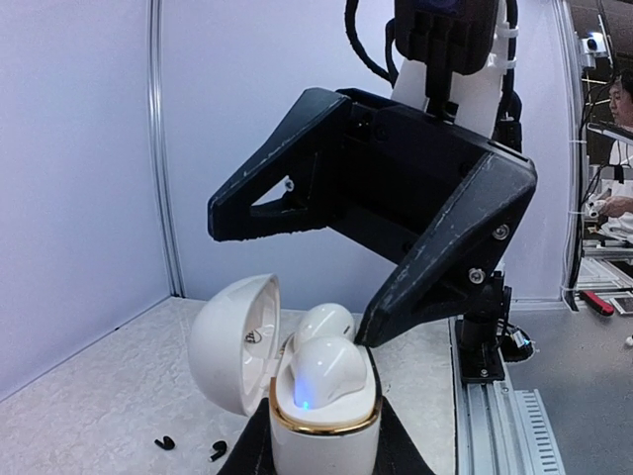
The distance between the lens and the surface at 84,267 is 66 centimeters.
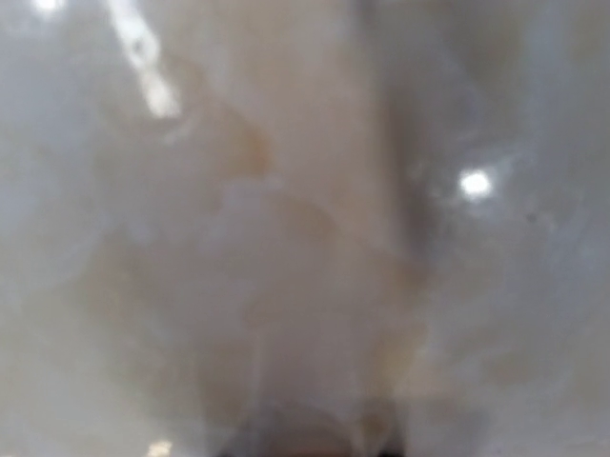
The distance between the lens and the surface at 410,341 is 7 centimeters.
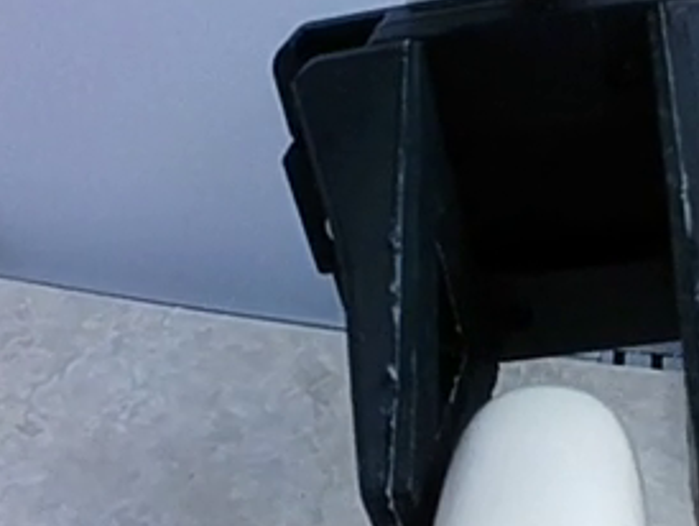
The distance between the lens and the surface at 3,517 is 52 centimeters.
